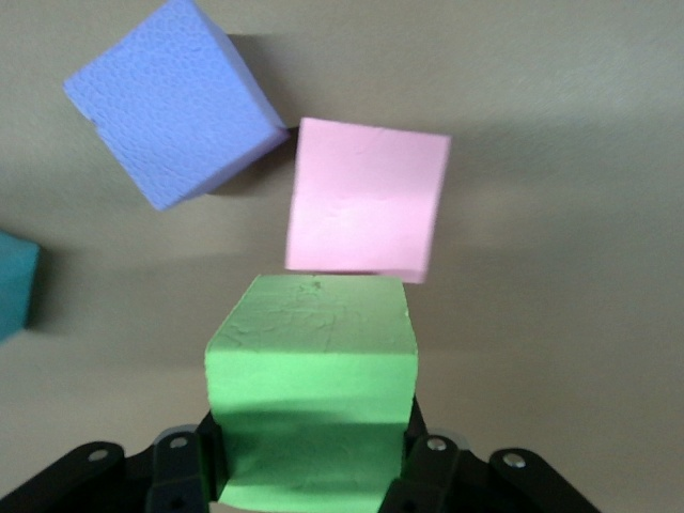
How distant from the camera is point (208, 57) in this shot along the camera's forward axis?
0.507ft

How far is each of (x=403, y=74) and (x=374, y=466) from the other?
0.597ft

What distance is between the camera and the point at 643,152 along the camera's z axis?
0.225 meters

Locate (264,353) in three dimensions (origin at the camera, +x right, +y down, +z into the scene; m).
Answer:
(-0.022, 0.025, 0.112)

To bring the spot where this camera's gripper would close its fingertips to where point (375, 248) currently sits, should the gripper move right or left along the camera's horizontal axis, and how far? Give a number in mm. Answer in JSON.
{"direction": "right", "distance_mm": 23}

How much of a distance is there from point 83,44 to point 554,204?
262 millimetres

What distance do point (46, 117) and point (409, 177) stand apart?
194 millimetres

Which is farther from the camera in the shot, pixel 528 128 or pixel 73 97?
pixel 528 128

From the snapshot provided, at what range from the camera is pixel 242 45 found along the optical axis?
207 millimetres

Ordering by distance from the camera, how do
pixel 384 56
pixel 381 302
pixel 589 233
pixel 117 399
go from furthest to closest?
pixel 117 399
pixel 589 233
pixel 384 56
pixel 381 302

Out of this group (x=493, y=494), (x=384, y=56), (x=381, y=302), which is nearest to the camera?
(x=493, y=494)

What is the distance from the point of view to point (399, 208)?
0.173m

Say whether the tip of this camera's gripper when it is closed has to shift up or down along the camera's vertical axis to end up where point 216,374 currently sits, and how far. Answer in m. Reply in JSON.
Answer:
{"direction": "up", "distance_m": 0.031}

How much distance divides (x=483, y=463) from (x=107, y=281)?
0.225 metres

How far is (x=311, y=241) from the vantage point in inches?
6.94

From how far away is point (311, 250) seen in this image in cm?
17.7

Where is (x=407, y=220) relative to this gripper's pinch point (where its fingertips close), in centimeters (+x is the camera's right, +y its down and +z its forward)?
(3.6, -7.9, 1.0)

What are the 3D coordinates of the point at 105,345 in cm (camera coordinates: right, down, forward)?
(-14.9, 5.3, 25.5)

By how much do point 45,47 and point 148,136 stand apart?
102 millimetres

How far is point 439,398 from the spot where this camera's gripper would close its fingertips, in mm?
130

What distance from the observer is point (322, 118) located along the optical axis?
0.715 ft

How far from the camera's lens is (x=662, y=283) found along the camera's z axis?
24.8 centimetres

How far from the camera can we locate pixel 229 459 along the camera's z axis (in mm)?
126

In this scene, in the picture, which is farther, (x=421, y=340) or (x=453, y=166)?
(x=421, y=340)

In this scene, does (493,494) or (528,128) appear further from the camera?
(528,128)

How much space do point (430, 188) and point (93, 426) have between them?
0.874 ft

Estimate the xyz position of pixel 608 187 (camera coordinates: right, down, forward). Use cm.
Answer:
(14.8, -4.1, 23.0)
